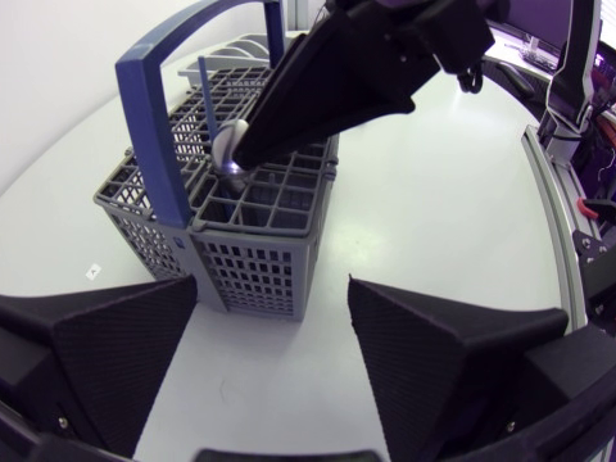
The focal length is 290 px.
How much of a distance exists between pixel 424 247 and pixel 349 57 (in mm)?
226

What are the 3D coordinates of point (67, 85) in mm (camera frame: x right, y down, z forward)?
(-506, -300, 398)

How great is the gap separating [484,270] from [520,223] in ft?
0.363

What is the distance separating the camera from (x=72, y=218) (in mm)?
292

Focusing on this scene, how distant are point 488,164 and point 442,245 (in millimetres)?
201

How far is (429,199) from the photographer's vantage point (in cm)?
32.8

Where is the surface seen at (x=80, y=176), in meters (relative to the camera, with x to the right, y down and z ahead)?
(-0.352, -0.079, 0.344)

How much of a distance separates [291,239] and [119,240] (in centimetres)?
24.4

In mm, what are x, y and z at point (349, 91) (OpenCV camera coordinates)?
(19, -60, 116)

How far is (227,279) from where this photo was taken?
185 millimetres

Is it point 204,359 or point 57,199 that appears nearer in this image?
point 204,359

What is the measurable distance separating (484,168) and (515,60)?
1144 mm

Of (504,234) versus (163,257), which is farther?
(504,234)

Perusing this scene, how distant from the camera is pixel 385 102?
0.117 metres

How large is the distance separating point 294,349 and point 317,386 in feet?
0.118

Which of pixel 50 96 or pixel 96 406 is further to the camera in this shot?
pixel 50 96

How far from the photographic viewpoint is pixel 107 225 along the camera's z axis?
0.949ft

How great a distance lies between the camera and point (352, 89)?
0.115m

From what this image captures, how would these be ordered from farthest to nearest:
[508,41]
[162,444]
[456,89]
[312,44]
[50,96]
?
1. [508,41]
2. [456,89]
3. [50,96]
4. [162,444]
5. [312,44]

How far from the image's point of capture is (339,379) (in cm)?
20.5

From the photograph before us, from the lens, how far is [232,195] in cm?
16.3

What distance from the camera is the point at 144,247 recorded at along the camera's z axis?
188 mm

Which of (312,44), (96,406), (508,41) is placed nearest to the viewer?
(96,406)
